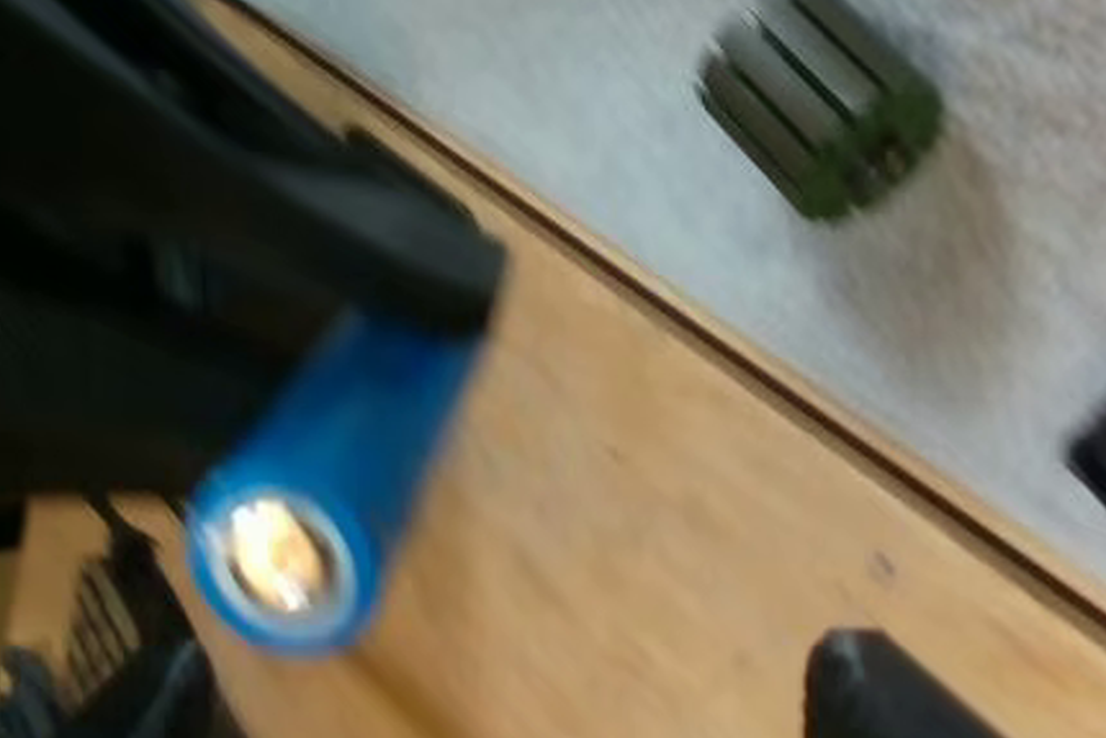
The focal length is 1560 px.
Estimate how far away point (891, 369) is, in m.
0.372
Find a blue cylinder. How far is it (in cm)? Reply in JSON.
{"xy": [327, 474], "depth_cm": 14.6}
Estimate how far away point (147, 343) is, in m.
0.189
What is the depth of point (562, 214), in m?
0.465
